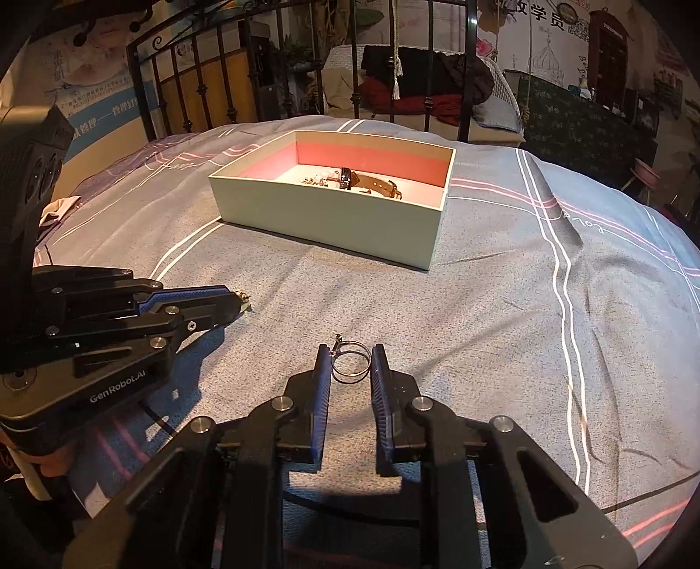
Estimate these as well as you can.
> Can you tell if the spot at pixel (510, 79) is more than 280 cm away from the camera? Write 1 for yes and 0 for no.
0
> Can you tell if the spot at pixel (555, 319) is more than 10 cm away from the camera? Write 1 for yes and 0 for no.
1
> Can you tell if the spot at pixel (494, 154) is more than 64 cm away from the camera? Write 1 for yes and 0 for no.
0
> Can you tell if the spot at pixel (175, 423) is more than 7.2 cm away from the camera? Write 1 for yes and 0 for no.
1
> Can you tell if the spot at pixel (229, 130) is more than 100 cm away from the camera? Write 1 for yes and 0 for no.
0
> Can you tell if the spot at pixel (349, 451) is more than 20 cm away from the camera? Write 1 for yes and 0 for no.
0
